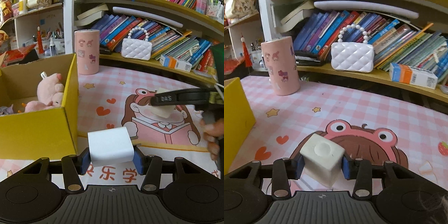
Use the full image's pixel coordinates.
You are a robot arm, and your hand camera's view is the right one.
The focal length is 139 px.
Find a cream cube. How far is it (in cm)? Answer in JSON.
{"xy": [321, 157], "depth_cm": 11.4}
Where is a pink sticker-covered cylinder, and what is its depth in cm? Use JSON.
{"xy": [280, 67], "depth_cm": 32.8}
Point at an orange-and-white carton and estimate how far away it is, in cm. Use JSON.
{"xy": [411, 77], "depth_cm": 29.7}
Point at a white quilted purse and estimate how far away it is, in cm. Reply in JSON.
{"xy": [352, 54], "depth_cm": 34.4}
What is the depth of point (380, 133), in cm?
24.7
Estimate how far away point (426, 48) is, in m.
0.269
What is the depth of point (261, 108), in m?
0.342
